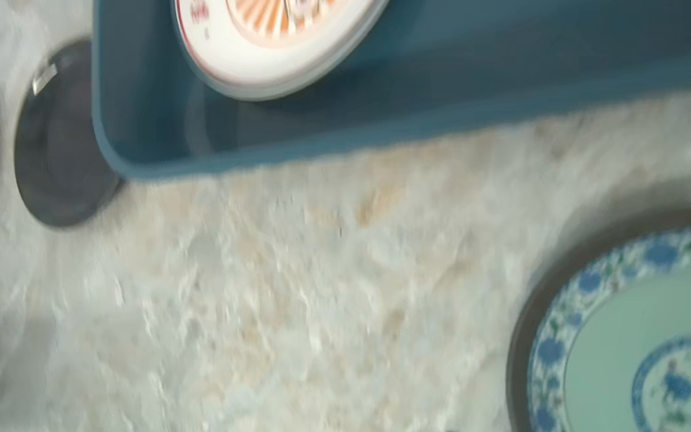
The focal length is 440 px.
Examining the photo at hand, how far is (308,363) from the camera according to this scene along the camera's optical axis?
275 millimetres

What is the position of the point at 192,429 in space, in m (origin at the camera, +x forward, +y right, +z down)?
(0.303, -0.108, 0.139)

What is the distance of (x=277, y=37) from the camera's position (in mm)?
282

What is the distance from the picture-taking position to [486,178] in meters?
0.24

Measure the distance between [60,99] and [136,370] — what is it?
9.20 inches

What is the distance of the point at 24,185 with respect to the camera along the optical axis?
1.238 feet

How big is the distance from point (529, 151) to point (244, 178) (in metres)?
0.18

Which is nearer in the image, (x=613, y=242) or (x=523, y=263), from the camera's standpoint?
(x=613, y=242)

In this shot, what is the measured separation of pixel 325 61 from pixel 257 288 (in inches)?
5.60

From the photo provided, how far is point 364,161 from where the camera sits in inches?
10.74

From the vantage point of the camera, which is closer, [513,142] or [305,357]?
[513,142]

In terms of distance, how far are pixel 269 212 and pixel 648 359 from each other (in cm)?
21.7

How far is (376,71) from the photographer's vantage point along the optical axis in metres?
0.27

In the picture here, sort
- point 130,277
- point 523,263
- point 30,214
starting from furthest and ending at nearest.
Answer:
point 30,214 → point 130,277 → point 523,263

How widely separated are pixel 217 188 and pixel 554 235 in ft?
0.71

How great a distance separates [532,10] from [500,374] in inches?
6.97

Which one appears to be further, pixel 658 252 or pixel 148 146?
pixel 148 146

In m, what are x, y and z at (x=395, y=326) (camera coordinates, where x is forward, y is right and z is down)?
(0.256, 0.027, 0.059)

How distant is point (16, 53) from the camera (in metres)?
0.43

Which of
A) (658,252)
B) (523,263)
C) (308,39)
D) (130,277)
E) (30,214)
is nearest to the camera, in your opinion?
(658,252)

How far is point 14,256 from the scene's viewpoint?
1.312 feet

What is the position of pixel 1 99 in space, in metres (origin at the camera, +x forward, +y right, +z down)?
(0.432, -0.352, -0.111)

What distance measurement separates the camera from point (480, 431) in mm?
234
